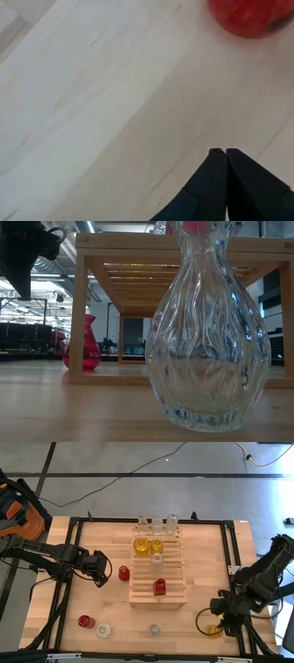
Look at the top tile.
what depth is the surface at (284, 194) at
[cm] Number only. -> 6.9
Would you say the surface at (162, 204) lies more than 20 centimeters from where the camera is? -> yep
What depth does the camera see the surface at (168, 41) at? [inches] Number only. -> 9.0
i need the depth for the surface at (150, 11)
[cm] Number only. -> 22.8
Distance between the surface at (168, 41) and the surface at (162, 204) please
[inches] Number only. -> 4.8
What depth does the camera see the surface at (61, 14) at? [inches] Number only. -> 9.1
